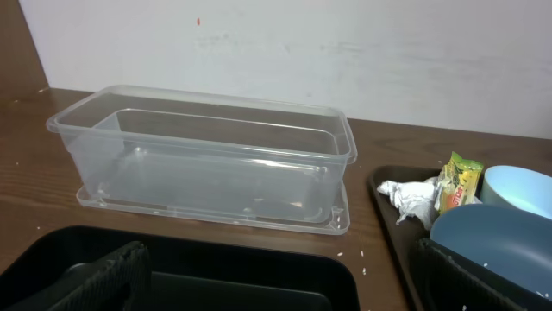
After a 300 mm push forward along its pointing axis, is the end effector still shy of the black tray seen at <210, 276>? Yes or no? No
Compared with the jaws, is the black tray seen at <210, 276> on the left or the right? Left
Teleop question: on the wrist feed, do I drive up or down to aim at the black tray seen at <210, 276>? Down
